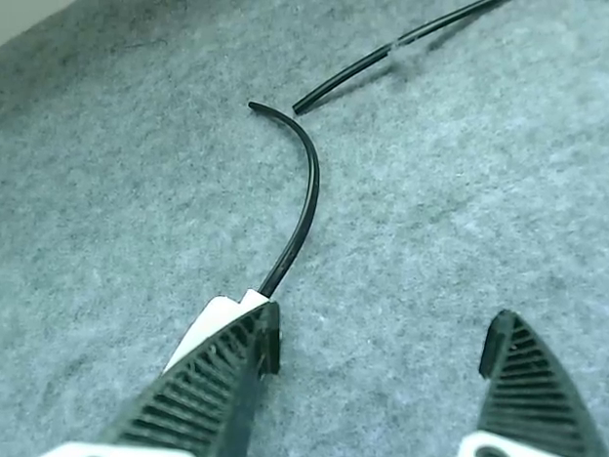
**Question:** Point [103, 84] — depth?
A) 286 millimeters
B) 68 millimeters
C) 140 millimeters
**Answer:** A

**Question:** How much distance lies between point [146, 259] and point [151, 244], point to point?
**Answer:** 8 millimeters

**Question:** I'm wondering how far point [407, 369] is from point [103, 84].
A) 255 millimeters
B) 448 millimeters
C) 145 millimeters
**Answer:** A

